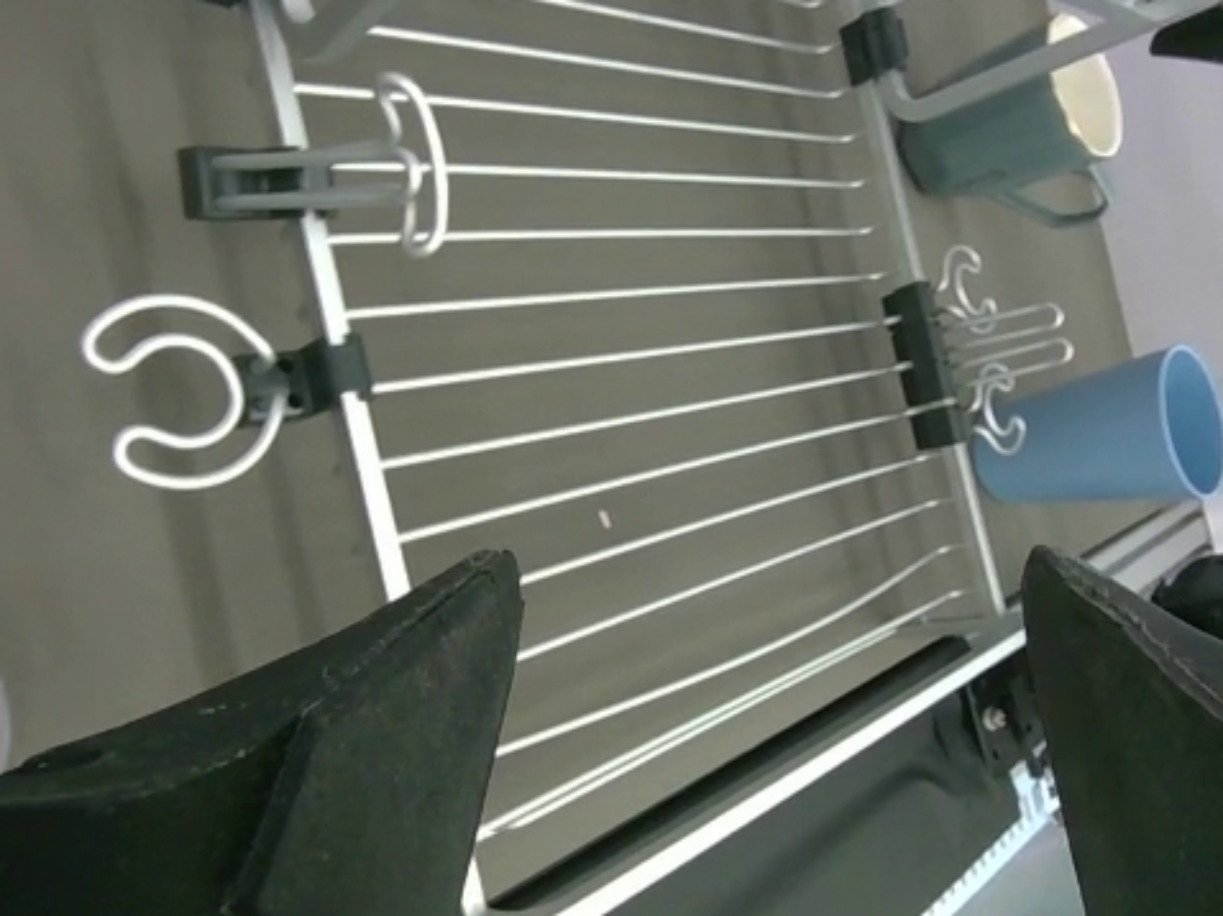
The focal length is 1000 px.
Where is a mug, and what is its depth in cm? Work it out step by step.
Pixel: (1052, 124)
Edge pixels: (936, 194), (1121, 126)
Apparent size = sqrt((1121 - 936)^2 + (194 - 126)^2) = 197 px
Real size: about 11.4 cm
Depth = focal length * real size / apparent size = 1000 * 11.4 / 197 = 57.9 cm
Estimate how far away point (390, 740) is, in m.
0.100
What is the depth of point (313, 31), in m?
0.260
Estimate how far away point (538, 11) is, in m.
0.425
